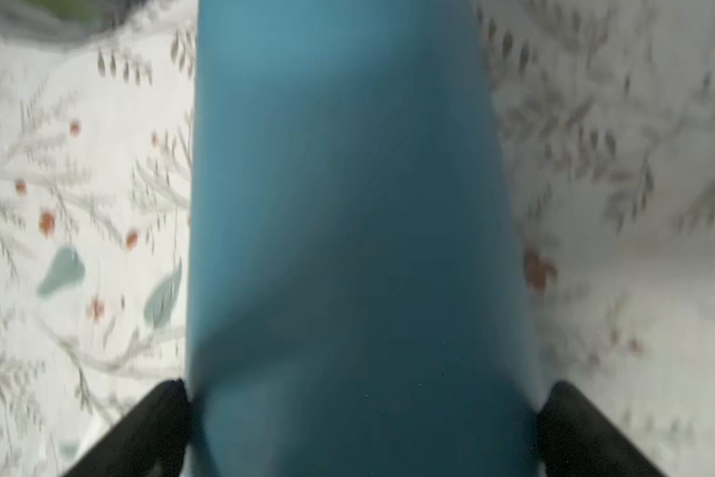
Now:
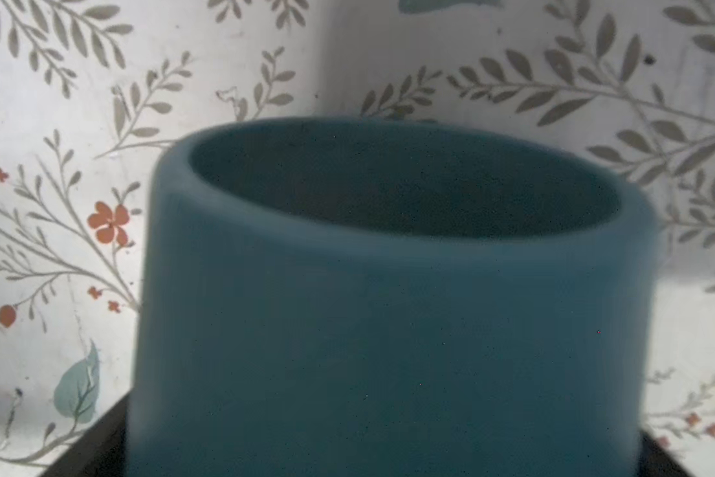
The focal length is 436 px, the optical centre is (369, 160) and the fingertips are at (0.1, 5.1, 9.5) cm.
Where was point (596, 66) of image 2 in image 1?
[504, 62]
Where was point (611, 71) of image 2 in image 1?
[513, 65]
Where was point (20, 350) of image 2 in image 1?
[132, 268]
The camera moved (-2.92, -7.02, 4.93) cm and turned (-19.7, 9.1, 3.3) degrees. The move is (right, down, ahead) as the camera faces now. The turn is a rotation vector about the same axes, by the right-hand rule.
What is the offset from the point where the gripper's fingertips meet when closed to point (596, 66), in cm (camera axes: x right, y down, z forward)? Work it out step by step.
Same point in image 1: (504, 62)
Lens distortion: small
Without the rotation = (504, 62) rotated by (19.7, -9.1, -3.3) degrees = (434, -116)
Parallax in y = -116 − 66 = -182 px
Pixels from centre = -116 − 160 = -276 px
Depth = (focal length × move down − pixels from centre × move ahead) / parallax = (436 × (-7.02) − (-276) × 4.93) / (-182) = (-3060.72 − (-1360.68)) / (-182) = -1700.04 / (-182) = 9.3 cm
Right of the camera = (x − centre x) × depth / focal length = (596 − 369) × 9.3 / 436 = 4.8 cm
Down from the camera = (y − centre y) × depth / focal length = (66 − 160) × 9.3 / 436 = -2.0 cm
From the fingertips = (right, down, depth) − fingertips = (4.8, -2.0, 9.3) − (0.1, 5.1, 9.5) = (4.7, -7.1, -0.2) cm
Would closing now pinch that exact spot? no
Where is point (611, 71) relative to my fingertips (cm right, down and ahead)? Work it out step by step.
Same point in image 1: (513, 65)
Lens distortion: small
Without the rotation = (513, 65) rotated by (19.7, -9.1, -3.3) degrees = (444, -112)
Parallax in y = -112 − 71 = -183 px
Pixels from centre = -112 − 160 = -272 px
Depth = (focal length × move down − pixels from centre × move ahead) / parallax = (436 × (-7.02) − (-272) × 4.93) / (-183) = (-3060.72 − (-1340.96)) / (-183) = -1719.76 / (-183) = 9.4 cm
Right of the camera = (x − centre x) × depth / focal length = (611 − 369) × 9.4 / 436 = 5.2 cm
Down from the camera = (y − centre y) × depth / focal length = (71 − 160) × 9.4 / 436 = -1.9 cm
From the fingertips = (right, down, depth) − fingertips = (5.2, -1.9, 9.4) − (0.1, 5.1, 9.5) = (5.1, -7.0, -0.1) cm
Would closing now pinch that exact spot? no
